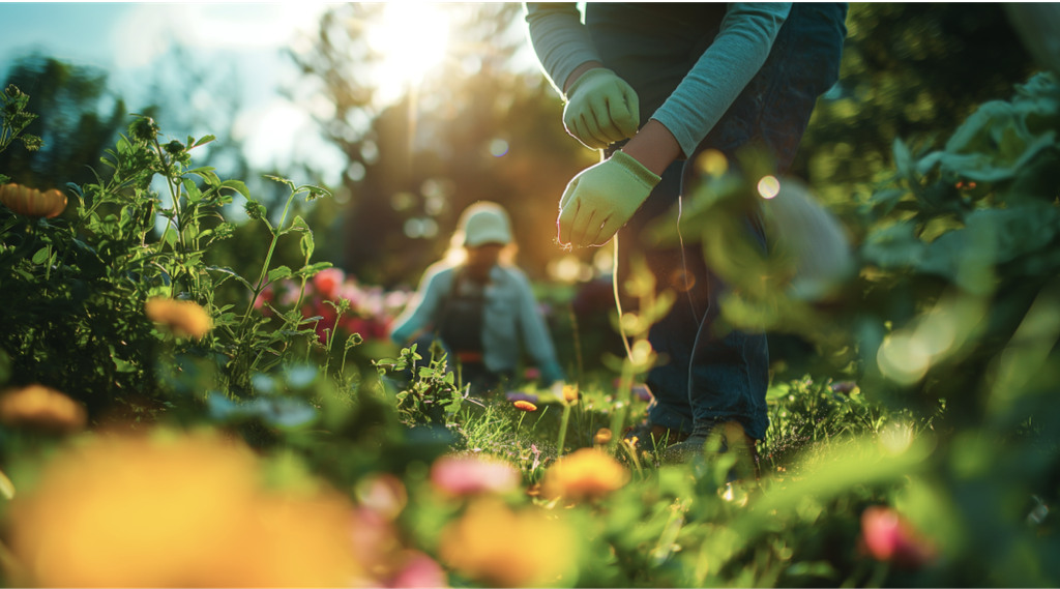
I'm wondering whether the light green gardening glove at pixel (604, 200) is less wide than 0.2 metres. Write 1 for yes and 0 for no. 1
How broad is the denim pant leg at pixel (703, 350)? 0.24 metres.
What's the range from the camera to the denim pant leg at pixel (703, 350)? 1.44 metres.
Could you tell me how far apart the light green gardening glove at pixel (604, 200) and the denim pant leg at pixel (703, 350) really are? 0.44 metres.
